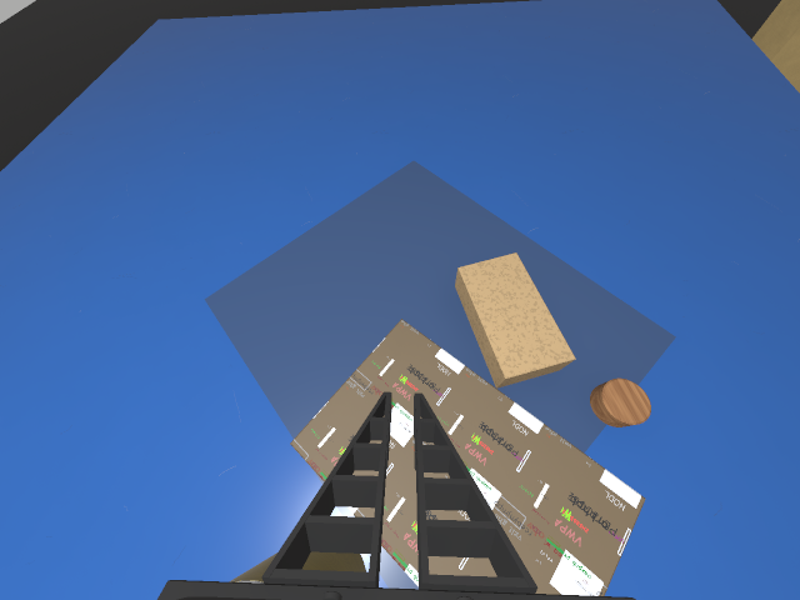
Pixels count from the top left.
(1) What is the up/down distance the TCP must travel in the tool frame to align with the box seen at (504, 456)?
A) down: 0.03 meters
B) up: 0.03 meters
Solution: A)
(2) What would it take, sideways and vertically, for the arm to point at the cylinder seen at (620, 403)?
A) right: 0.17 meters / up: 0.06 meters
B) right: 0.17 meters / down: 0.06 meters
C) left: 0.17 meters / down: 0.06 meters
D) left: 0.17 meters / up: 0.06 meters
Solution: B)
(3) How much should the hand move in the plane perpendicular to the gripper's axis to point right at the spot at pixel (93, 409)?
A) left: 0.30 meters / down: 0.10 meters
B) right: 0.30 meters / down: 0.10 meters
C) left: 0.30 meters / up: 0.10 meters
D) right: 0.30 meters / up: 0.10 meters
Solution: A)
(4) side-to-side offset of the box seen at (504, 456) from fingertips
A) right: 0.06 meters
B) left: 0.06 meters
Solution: A)
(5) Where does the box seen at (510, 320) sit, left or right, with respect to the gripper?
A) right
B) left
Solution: A)
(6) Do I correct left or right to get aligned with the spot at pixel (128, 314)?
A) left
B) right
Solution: A)
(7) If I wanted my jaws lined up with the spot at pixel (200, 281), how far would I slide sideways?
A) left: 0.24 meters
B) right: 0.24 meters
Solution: A)
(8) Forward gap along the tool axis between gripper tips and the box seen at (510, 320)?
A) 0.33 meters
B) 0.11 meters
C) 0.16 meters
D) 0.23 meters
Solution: B)
